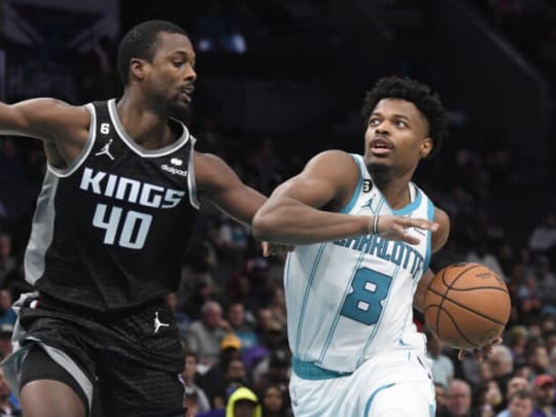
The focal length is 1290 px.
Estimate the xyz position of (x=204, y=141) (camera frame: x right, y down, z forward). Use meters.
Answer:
(-1.07, -0.97, 18.73)

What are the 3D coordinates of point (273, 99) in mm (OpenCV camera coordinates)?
(-83, -1941, 23002)

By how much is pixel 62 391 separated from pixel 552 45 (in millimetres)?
20729

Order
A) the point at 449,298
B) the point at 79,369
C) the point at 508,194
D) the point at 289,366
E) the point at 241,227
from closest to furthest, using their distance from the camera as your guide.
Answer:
the point at 79,369, the point at 449,298, the point at 289,366, the point at 241,227, the point at 508,194

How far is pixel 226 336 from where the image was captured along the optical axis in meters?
13.8

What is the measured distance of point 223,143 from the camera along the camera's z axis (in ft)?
65.8

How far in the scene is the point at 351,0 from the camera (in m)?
24.8

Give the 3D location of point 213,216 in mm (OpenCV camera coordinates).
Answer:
(-888, 114, 17830)

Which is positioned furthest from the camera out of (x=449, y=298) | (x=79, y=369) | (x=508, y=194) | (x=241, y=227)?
(x=508, y=194)

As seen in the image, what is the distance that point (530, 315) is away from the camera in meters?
16.9

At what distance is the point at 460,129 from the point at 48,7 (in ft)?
25.7

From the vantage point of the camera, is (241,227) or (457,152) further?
(457,152)

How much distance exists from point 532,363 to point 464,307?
28.1 feet

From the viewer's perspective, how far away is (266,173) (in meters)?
19.0

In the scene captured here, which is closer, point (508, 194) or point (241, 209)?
point (241, 209)

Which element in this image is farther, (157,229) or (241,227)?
(241,227)

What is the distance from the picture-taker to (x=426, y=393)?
614 centimetres

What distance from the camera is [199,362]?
44.0 ft

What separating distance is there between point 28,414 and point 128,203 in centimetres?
99

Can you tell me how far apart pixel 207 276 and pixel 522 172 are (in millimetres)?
8723

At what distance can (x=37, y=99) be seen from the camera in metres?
5.58

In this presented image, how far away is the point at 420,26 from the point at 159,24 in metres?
20.3

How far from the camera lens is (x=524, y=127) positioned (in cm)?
2381
